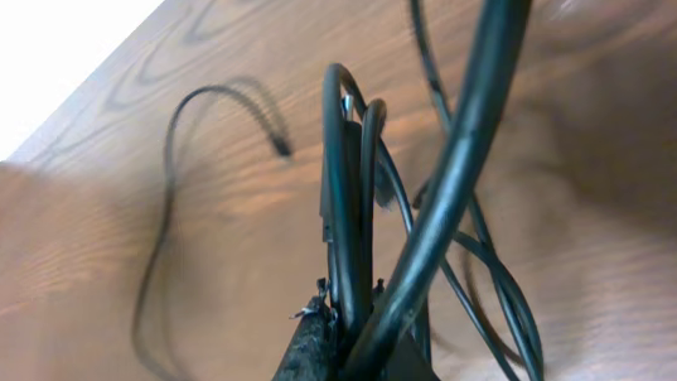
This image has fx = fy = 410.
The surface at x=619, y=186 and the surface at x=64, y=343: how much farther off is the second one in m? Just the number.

0.317

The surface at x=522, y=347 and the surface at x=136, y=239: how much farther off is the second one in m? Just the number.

0.254

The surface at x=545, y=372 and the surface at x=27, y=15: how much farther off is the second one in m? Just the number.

0.353

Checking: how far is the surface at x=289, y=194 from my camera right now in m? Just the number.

0.329

